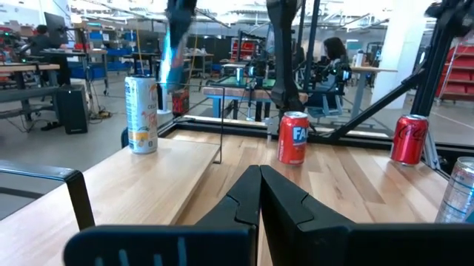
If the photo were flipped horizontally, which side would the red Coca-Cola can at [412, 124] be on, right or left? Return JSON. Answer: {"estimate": "left"}
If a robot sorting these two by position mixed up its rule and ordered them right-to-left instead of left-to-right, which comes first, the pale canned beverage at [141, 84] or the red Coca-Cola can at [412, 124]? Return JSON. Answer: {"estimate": "the red Coca-Cola can"}
